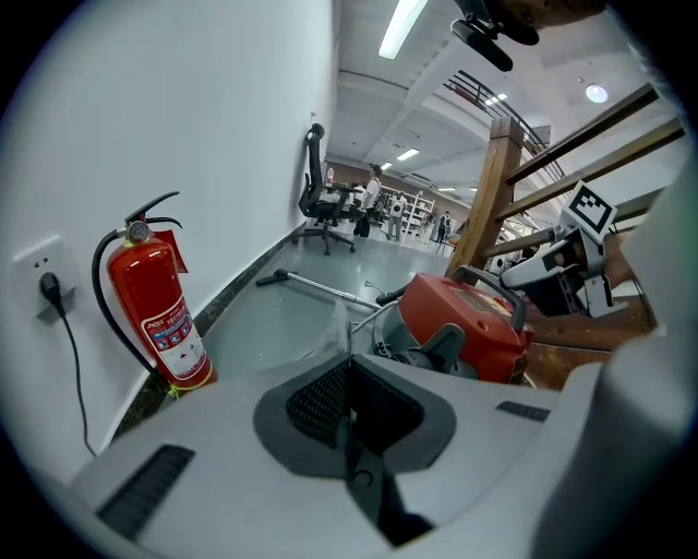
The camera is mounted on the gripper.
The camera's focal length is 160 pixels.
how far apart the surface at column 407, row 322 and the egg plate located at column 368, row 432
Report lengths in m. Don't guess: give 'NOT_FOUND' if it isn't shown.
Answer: NOT_FOUND
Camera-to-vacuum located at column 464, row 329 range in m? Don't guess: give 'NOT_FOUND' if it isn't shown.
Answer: About 0.144m
